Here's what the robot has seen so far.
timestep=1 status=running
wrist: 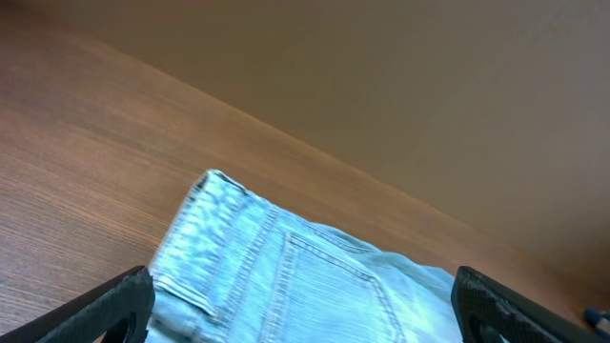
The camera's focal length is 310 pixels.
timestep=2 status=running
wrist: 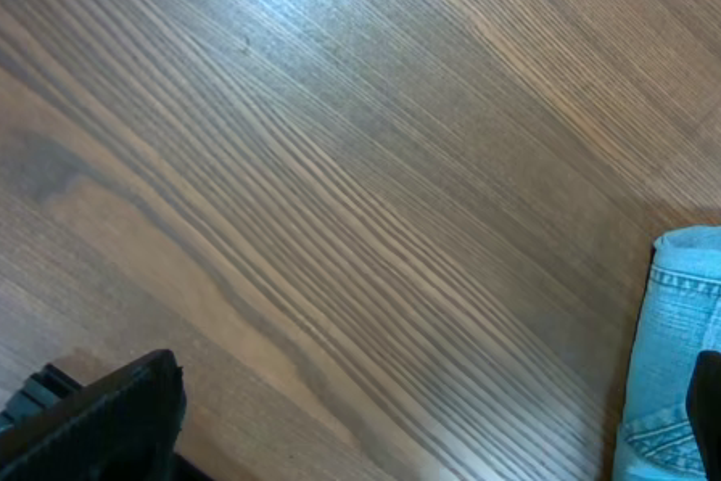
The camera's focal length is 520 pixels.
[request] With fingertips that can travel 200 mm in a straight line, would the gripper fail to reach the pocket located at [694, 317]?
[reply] Yes.
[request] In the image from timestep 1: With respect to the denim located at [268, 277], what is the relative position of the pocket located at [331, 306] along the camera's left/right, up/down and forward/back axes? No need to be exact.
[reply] 65 mm right, 33 mm down, 8 mm forward.
